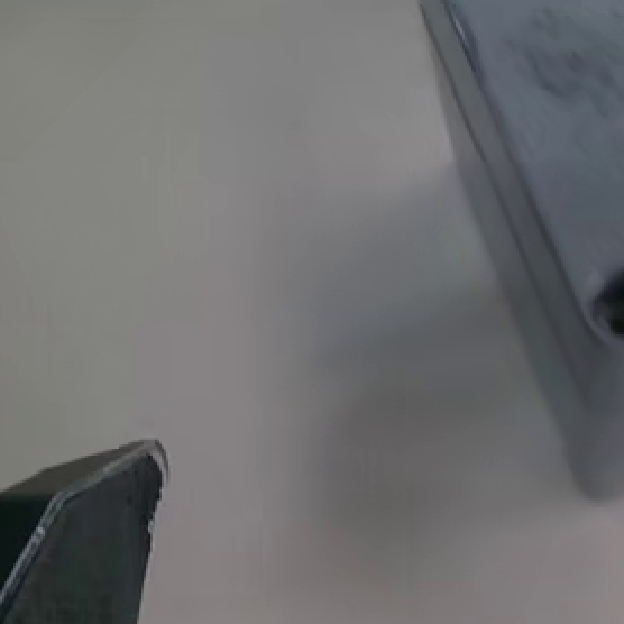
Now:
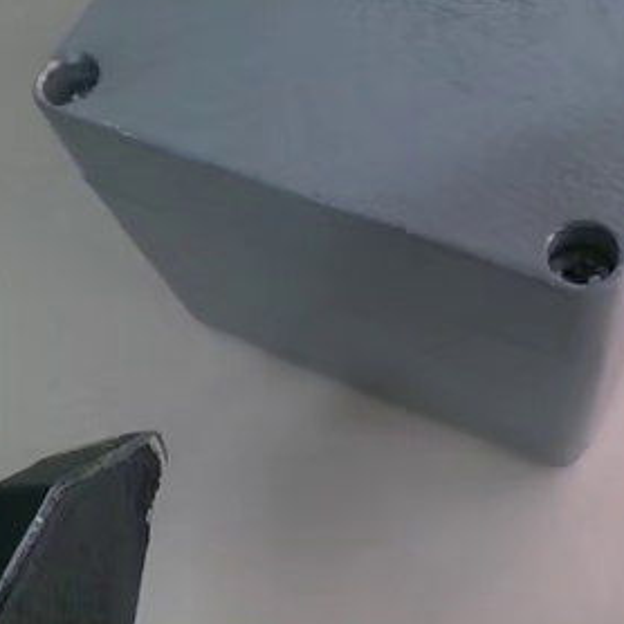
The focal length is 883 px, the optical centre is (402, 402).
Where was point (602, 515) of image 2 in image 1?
out of view
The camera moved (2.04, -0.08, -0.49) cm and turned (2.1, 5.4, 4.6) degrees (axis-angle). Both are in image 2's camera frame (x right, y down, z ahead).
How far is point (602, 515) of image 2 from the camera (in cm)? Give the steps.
Match in image 1: out of view, so can't triangulate
Depth: about 14.8 cm
